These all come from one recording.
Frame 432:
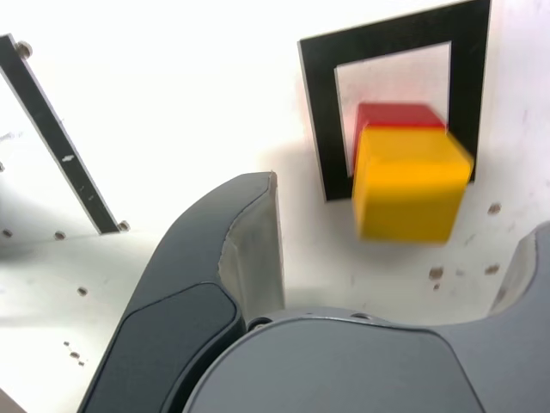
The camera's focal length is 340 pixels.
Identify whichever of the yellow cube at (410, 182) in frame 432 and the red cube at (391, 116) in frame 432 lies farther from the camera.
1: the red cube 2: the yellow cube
1

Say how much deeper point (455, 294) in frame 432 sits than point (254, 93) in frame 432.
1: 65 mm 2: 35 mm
1

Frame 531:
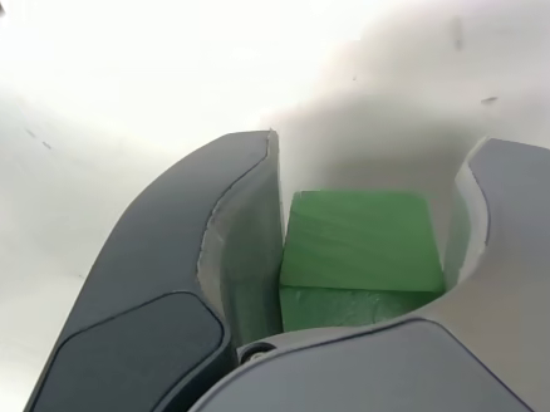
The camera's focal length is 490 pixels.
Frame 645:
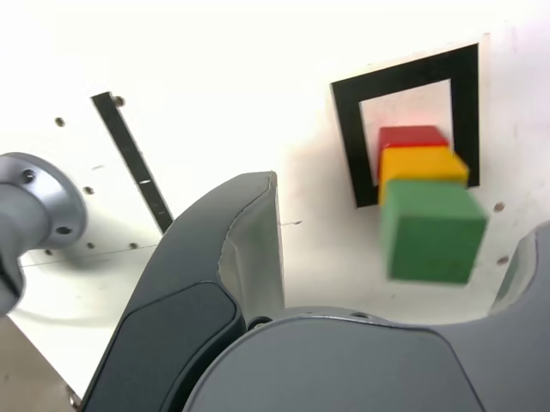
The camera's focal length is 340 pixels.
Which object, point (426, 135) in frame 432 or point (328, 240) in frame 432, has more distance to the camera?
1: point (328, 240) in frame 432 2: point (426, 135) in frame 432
1

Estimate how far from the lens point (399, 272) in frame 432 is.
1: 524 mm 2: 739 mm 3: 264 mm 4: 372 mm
3

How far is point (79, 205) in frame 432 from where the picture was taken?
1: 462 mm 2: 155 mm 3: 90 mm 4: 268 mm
4

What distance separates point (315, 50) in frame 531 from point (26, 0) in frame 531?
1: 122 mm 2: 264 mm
1

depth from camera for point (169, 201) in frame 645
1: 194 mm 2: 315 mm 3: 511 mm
2

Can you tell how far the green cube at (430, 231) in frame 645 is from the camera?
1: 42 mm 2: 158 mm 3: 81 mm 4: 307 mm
2

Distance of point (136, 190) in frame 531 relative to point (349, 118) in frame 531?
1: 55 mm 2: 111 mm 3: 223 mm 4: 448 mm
2

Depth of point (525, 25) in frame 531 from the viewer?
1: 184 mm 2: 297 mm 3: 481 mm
1

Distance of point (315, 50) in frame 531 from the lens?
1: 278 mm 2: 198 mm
2

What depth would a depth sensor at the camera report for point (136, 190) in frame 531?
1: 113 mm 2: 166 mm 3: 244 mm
3

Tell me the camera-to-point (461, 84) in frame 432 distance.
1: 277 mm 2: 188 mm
2

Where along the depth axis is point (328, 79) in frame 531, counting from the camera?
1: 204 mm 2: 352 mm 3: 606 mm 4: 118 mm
1

